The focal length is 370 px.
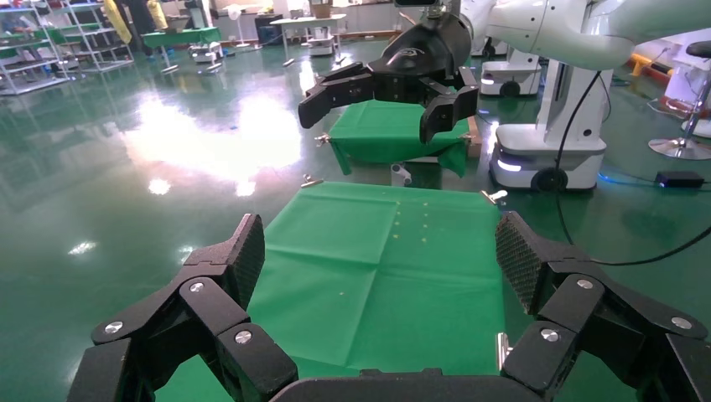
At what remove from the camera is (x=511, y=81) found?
12.366ft

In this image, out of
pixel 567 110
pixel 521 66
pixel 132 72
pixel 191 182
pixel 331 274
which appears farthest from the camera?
pixel 132 72

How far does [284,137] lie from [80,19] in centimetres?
500.5

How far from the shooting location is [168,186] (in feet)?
8.628

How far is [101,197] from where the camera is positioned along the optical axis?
2513 millimetres

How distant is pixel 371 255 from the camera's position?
85.9 cm

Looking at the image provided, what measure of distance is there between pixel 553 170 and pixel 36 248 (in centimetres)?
301.3

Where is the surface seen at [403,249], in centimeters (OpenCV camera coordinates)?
(11.3, 10.4, 87.3)

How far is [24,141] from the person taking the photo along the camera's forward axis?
3353mm

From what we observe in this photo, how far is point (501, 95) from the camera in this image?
3.905m

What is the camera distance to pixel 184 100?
4.301 m

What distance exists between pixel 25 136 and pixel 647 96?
20.361 feet

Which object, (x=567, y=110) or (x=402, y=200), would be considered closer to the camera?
(x=402, y=200)

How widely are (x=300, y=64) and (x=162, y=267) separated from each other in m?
4.634

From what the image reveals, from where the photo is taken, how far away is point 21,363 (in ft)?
4.738

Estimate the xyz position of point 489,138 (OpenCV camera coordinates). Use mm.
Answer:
(1085, -548, 2975)

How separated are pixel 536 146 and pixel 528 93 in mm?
2154

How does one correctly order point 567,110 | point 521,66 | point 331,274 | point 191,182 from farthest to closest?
1. point 521,66
2. point 191,182
3. point 567,110
4. point 331,274

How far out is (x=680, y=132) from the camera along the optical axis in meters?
2.951

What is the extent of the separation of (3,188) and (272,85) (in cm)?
295.7

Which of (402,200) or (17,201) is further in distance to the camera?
(17,201)

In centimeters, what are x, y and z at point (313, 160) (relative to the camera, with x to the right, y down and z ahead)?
(-34.0, -36.4, 294.0)

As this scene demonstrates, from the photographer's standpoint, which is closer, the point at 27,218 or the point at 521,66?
the point at 27,218
